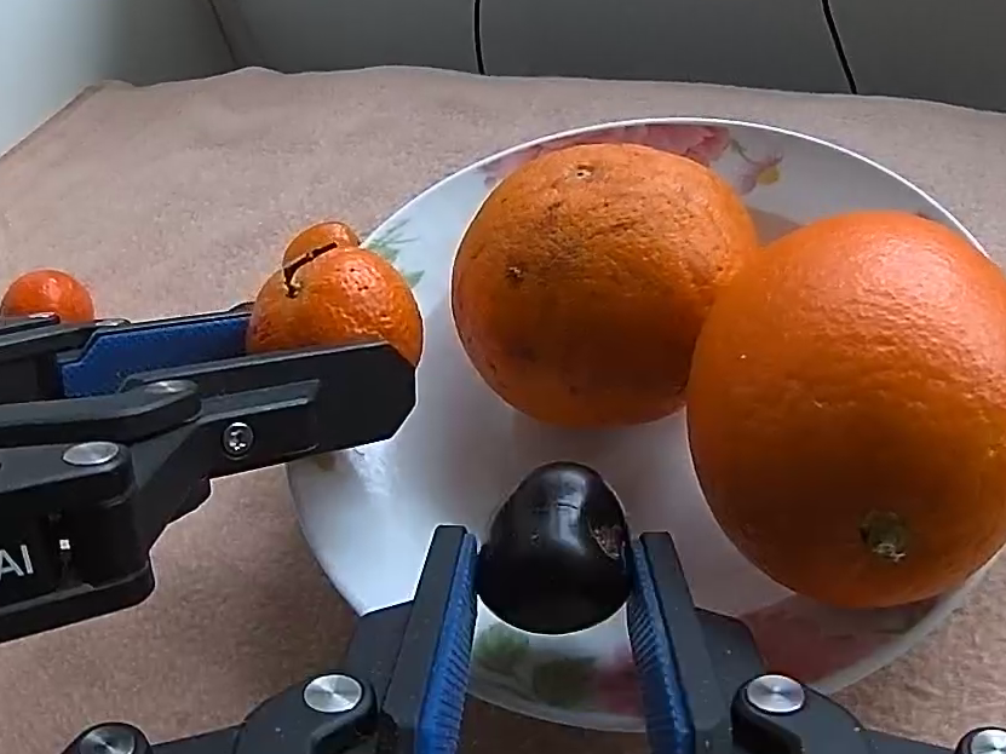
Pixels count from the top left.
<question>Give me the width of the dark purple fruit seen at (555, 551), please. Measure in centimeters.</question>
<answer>roughly 2.3 cm</answer>
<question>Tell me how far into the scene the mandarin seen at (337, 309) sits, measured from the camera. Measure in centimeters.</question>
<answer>roughly 13.8 cm</answer>
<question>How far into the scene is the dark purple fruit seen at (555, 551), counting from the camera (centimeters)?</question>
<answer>roughly 10.8 cm</answer>
